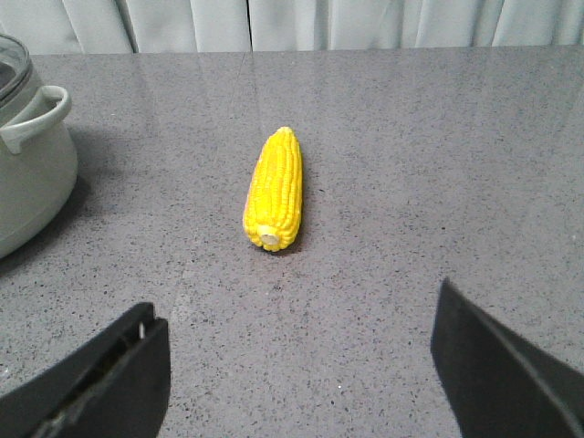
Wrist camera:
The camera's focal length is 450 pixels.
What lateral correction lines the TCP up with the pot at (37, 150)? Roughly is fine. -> left: 9 in
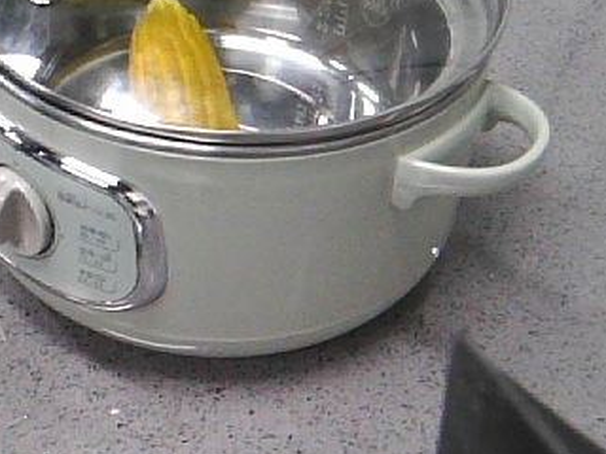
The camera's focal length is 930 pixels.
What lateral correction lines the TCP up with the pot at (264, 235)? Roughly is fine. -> right: 1 in
